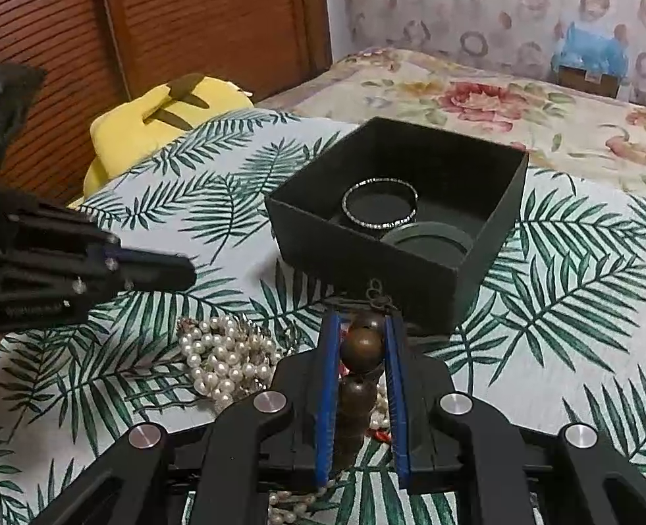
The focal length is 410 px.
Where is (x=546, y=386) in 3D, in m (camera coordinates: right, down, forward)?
(0.115, 0.068, 0.183)

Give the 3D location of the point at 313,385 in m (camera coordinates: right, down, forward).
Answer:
(-0.003, 0.029, 0.092)

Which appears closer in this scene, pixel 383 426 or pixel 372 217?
pixel 383 426

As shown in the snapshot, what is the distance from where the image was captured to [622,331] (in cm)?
19.2

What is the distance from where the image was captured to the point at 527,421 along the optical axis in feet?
0.565

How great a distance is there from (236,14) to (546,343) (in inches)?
47.34

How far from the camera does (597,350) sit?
188mm

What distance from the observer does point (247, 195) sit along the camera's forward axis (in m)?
0.353

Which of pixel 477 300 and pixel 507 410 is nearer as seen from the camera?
pixel 507 410

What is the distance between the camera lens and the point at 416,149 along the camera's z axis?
0.294m

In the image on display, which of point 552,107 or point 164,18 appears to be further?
point 552,107

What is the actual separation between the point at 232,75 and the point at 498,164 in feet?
3.503

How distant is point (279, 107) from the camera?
102.6 centimetres

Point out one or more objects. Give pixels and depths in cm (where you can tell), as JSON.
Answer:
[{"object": "brown bead bracelet", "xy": [363, 347]}, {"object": "floral bedspread", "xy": [496, 116], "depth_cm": 100.8}, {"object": "sparkly bangle", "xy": [379, 203]}, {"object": "yellow plush toy", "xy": [161, 123], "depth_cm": 70.5}, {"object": "pearl necklace", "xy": [226, 360]}]

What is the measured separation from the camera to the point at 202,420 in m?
0.204

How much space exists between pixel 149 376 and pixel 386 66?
133.8cm

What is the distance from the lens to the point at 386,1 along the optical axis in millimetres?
1894

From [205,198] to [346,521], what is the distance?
29.3 cm
